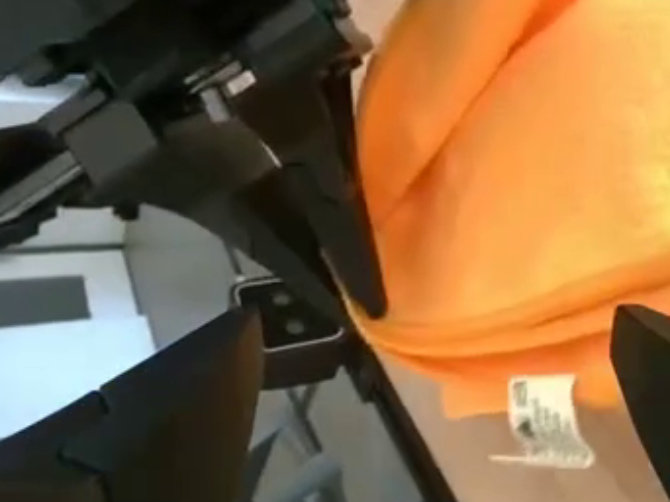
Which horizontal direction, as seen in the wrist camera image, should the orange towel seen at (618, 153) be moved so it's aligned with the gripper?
Left.
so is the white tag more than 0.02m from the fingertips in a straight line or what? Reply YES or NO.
YES.
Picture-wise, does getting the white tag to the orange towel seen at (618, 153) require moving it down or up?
Up.
